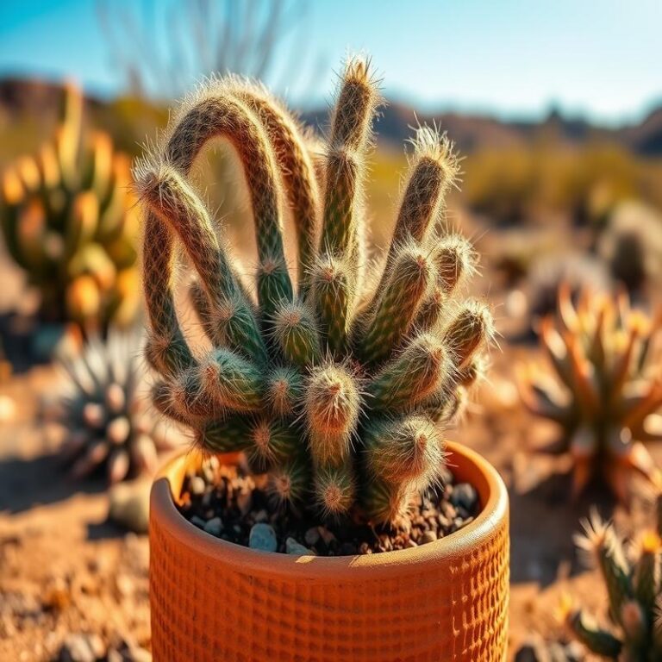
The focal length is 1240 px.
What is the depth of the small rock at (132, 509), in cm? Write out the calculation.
Edges: (140, 478), (140, 534)
Physical size ~ 3.4 cm
Apparent size = 534 - 478 = 56 px
Depth = focal length * physical size / apparent size = 1240 * 3.4 / 56 = 75.3 cm
